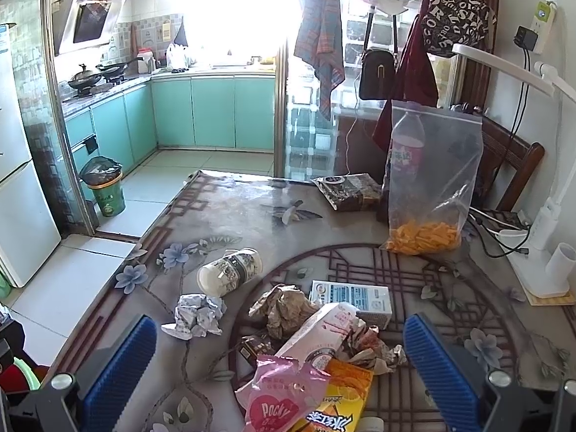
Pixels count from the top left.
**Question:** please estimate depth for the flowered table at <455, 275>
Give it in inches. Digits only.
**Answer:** 19.0

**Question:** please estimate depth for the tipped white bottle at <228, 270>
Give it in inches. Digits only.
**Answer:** 16.8

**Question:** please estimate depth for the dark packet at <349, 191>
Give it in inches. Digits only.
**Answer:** 25.2

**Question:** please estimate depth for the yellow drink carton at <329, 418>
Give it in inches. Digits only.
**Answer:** 9.6

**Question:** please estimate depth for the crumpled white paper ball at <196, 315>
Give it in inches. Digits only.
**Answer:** 14.1

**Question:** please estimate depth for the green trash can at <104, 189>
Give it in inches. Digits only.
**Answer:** 69.8

